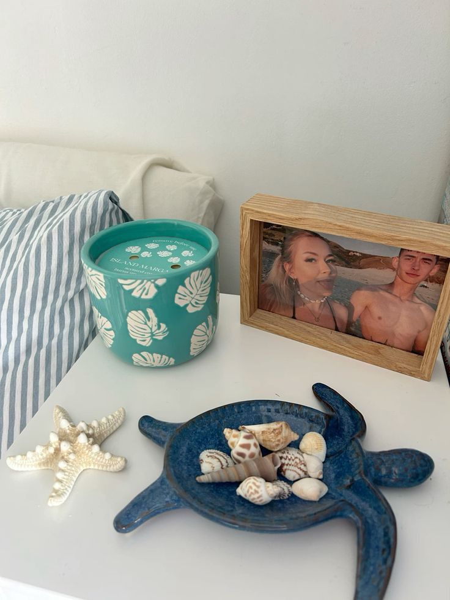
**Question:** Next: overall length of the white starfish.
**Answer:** 9.3 centimeters

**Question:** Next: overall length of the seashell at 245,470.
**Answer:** 6.2 centimeters

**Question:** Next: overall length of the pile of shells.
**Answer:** 9.2 centimeters

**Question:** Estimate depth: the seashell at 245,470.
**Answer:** 49.2 centimeters

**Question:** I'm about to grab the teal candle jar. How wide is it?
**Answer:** 11.5 centimeters

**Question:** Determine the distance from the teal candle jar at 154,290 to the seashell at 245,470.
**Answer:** 16.7 centimeters

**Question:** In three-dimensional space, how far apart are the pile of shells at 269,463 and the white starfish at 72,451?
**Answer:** 15.3 centimeters

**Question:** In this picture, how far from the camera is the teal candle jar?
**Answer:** 56.3 centimeters

